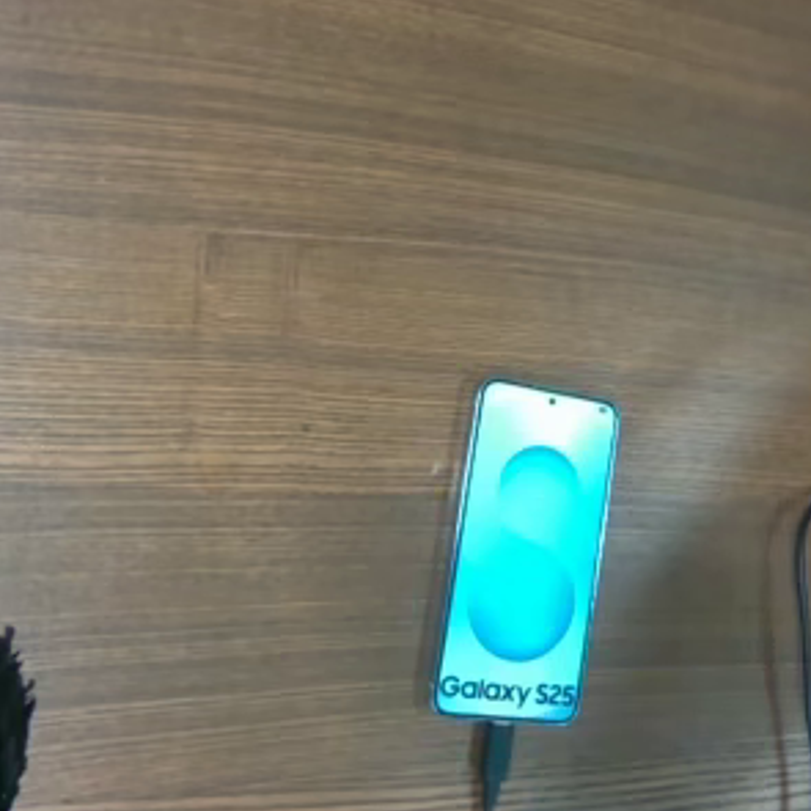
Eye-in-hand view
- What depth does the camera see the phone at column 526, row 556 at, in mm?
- About 395 millimeters.
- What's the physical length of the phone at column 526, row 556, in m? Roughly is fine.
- I make the phone at column 526, row 556 about 0.14 meters.
